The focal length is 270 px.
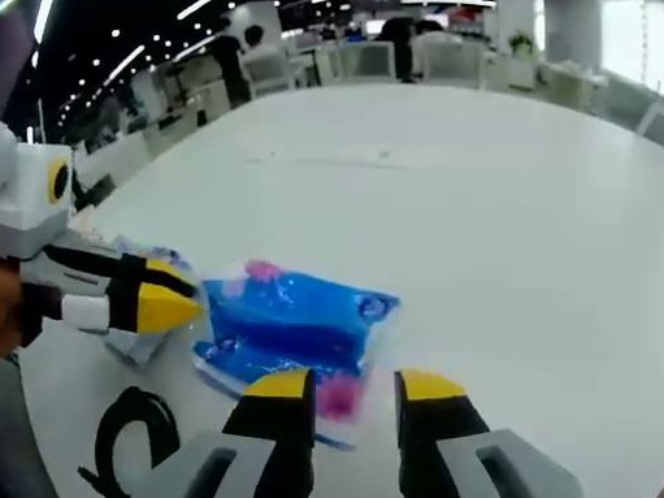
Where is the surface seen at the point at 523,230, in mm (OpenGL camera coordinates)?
(181, 18, -217)

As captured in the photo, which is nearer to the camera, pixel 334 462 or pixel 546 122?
pixel 334 462

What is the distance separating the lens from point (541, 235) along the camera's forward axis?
20.8cm

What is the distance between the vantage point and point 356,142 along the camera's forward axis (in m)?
0.425

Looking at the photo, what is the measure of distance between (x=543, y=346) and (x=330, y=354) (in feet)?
0.470

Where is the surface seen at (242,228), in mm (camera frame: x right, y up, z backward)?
(-102, 23, -301)

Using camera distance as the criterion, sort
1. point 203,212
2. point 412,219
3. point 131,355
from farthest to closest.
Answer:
1. point 203,212
2. point 412,219
3. point 131,355

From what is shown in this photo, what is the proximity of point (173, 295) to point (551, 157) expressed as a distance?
49.7 centimetres

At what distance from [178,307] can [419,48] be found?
84.65 inches

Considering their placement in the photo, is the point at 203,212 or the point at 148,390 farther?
the point at 203,212

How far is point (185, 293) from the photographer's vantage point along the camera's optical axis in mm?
185

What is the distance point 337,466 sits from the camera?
11.8cm

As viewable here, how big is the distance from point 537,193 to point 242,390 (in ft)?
1.159

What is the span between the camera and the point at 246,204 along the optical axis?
33.8cm

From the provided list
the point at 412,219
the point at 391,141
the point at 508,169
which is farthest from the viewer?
the point at 391,141

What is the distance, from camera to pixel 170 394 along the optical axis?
16.3 cm

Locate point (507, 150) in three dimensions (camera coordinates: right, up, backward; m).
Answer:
(0.266, 0.154, -0.342)

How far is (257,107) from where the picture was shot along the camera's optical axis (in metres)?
0.844

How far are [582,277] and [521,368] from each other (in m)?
0.113

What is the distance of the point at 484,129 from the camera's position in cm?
40.9

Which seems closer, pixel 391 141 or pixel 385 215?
pixel 385 215

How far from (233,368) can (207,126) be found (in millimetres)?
890

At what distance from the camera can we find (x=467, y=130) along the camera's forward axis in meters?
0.411
